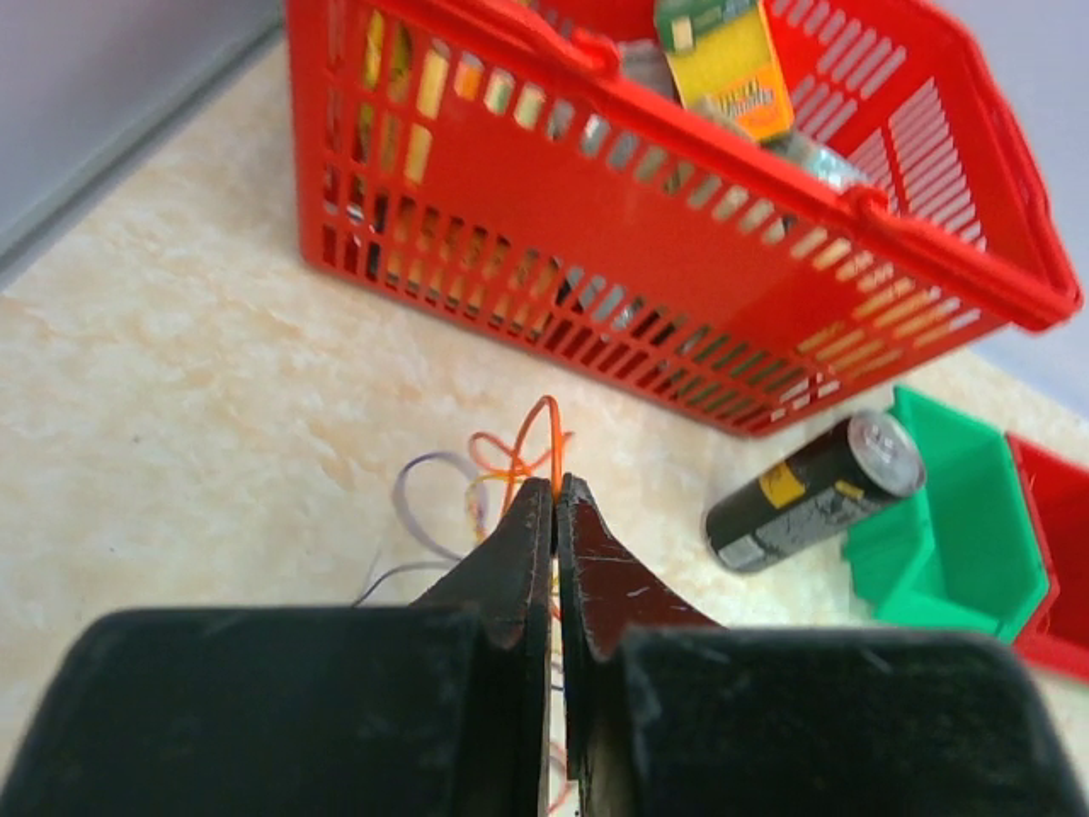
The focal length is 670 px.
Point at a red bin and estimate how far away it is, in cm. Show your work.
Position in the image: (655, 254)
Opposite edges: (298, 217), (1049, 217)
Apparent size = 1049 - 298 = 751 px
Actual size ≈ 45.2 cm
Depth = focal length · actual size / apparent size = 670 · 45.2 / 751 = 40.3 cm
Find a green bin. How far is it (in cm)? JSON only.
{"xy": [950, 557], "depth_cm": 55.6}
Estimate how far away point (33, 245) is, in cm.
39.1
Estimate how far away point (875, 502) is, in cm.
37.0
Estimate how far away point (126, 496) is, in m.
0.346
